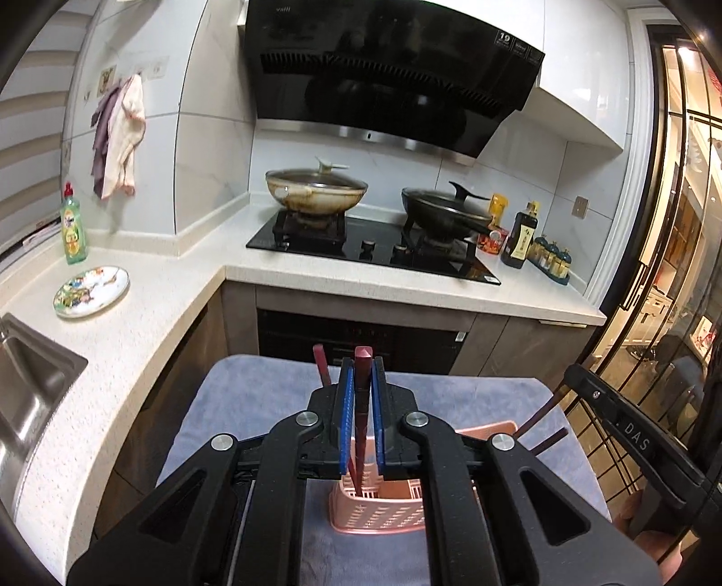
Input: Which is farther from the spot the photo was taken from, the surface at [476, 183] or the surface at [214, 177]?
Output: the surface at [476, 183]
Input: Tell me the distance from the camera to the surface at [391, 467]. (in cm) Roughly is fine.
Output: 6 centimetres
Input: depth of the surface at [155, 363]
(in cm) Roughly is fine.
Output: 33 centimetres
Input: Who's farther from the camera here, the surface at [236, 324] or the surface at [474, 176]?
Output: the surface at [474, 176]
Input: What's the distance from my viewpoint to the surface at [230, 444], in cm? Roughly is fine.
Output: 6 centimetres
